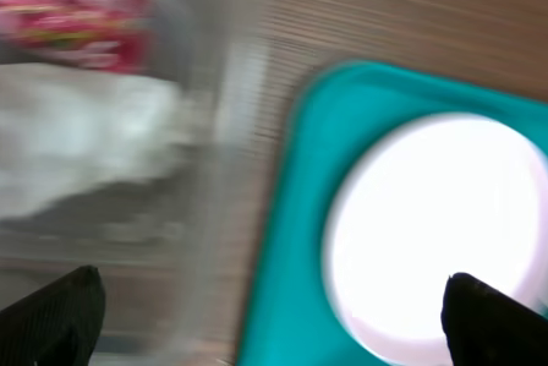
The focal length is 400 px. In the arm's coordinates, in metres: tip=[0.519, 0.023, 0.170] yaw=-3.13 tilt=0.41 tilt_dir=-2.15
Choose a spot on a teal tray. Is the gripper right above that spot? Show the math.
Teal tray: pixel (367, 96)
Where the gripper would land: (212, 168)
Gap right in the picture ~ 0.107 m
Gap up in the picture ~ 0.049 m
Picture right, in the arm's axes = (cos(yaw), sin(yaw)) = (cos(-3.13), sin(-3.13)) = (-1.000, -0.012)
Picture up, in the arm's axes = (-sin(yaw), cos(yaw)) = (0.012, -1.000)
Move = gap right * picture right + gap up * picture up = 0.107 * (-1.000, -0.012) + 0.049 * (0.012, -1.000) = (-0.106, -0.050) m
Goal = tip + move = (0.519, 0.023) + (-0.106, -0.050) = (0.413, -0.027) m
Distance to move = sqrt((-0.106)**2 + (-0.050)**2) = 0.117 m
Lined up (within 0.02 m)? 0.117 >= 0.02, so no
